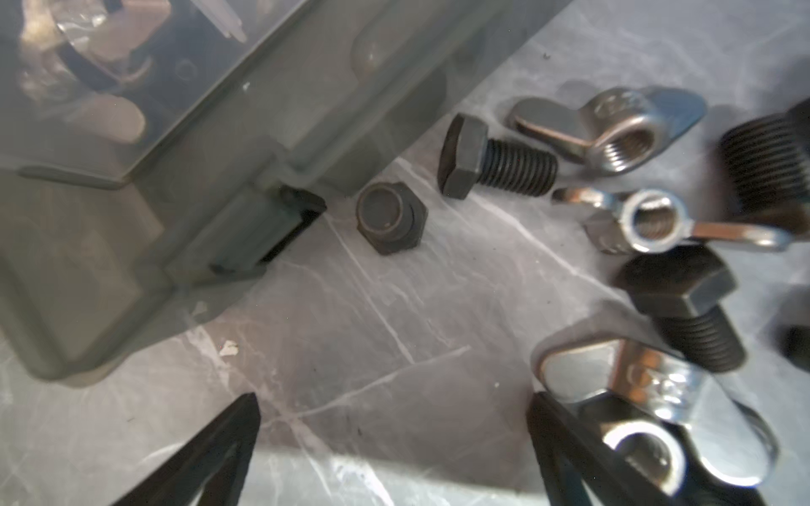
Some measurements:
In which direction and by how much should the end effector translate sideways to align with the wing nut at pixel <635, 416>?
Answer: right: 73 millimetres
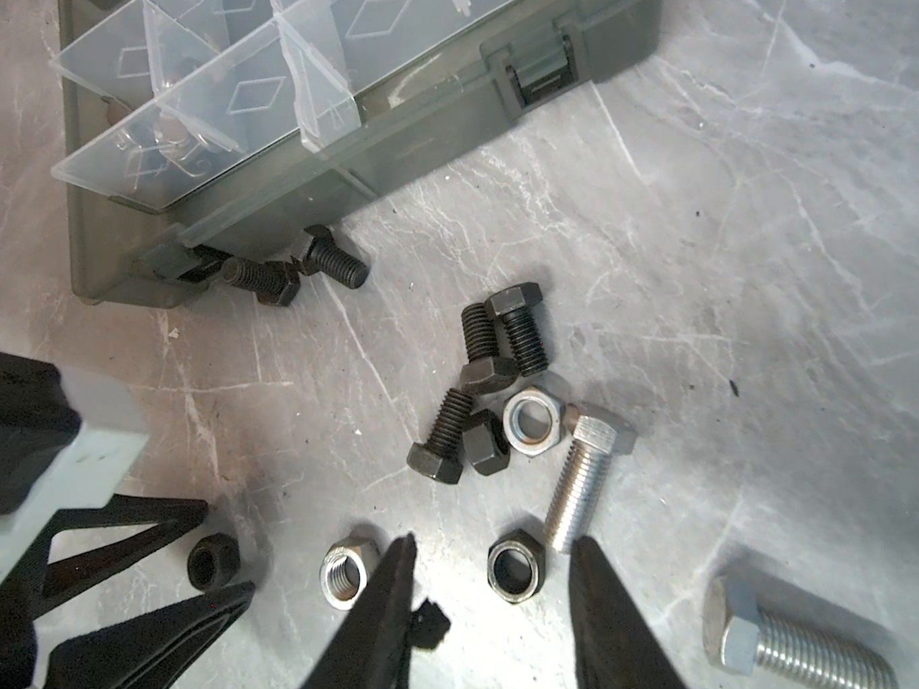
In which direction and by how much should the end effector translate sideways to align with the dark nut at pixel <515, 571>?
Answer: right: 10 millimetres
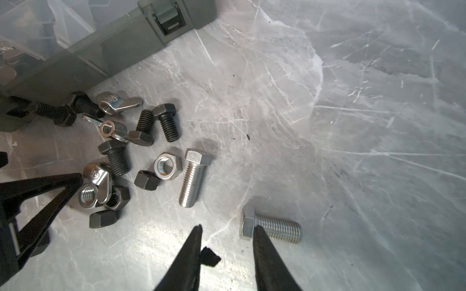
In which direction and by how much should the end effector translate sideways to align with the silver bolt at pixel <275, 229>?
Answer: right: 39 millimetres
